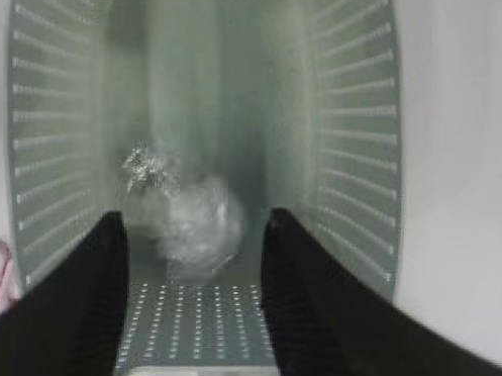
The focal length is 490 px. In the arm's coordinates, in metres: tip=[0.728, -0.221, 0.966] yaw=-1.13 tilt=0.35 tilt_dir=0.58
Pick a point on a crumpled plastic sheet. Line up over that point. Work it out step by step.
Crumpled plastic sheet: at (188, 215)
Going straight down, the gripper lands at: (201, 141)
Offset right in the picture ≈ -0.008 m
Offset up in the picture ≈ -0.043 m
Picture right, in the arm's axes = (cos(yaw), sin(yaw)) = (cos(-1.13), sin(-1.13)) = (0.427, -0.904)
Picture up, in the arm's axes = (-sin(yaw), cos(yaw)) = (0.904, 0.427)
Move = offset right × picture right + offset up × picture up = -0.008 × (0.427, -0.904) + (-0.043) × (0.904, 0.427) = (-0.042, -0.011) m
Target = tip + move = (0.728, -0.221) + (-0.042, -0.011) = (0.686, -0.232) m
Length of the move = √((-0.042)² + (-0.011)²) = 0.043 m
Lined up before the move (within 0.02 m)? 0.043 ≥ 0.02, so no
